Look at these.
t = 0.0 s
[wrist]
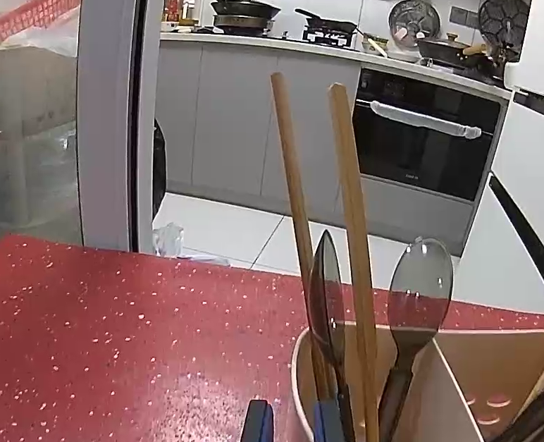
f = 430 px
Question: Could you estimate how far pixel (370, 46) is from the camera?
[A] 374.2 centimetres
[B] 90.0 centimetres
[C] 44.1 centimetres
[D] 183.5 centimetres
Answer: [D]

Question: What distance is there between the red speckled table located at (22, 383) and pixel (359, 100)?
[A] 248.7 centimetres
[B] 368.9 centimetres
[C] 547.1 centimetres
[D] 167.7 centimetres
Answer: [D]

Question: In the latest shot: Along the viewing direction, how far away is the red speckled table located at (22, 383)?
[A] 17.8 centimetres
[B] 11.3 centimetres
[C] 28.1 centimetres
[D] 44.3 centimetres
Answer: [C]

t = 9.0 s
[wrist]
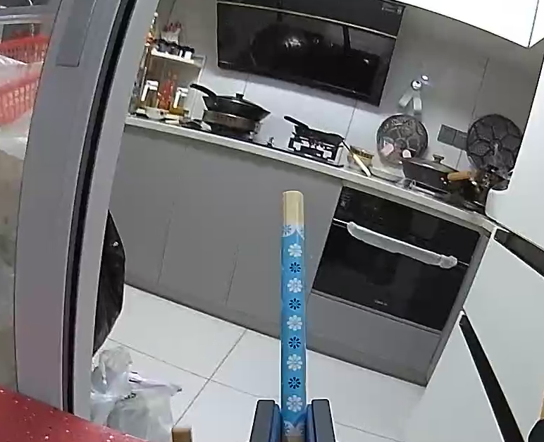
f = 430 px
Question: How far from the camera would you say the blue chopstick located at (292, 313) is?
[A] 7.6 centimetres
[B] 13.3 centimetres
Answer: [B]

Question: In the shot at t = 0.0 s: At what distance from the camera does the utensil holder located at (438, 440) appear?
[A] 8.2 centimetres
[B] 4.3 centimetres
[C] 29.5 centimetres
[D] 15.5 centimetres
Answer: [D]

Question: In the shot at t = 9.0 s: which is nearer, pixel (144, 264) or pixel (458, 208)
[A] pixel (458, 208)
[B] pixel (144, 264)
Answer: [A]

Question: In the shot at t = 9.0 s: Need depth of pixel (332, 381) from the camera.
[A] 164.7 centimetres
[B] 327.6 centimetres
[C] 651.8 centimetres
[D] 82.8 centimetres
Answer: [A]

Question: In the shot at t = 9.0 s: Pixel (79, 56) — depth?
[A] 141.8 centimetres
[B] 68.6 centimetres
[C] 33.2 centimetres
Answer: [C]

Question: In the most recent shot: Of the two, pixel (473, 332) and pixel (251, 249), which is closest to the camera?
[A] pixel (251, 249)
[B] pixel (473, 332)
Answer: [B]

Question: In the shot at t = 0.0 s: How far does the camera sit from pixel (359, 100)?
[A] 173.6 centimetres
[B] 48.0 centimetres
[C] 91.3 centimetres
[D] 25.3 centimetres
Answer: [A]

